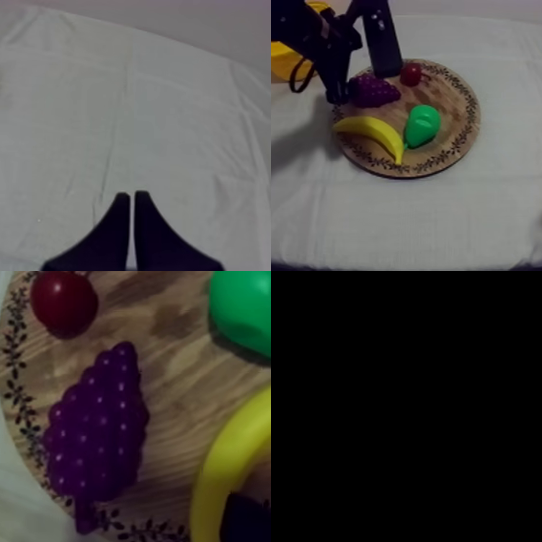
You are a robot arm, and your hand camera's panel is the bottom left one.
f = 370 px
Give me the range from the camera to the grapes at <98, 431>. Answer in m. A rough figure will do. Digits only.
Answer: 0.25
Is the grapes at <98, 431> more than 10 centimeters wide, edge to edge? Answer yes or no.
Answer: no
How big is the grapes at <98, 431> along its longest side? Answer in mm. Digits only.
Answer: 131
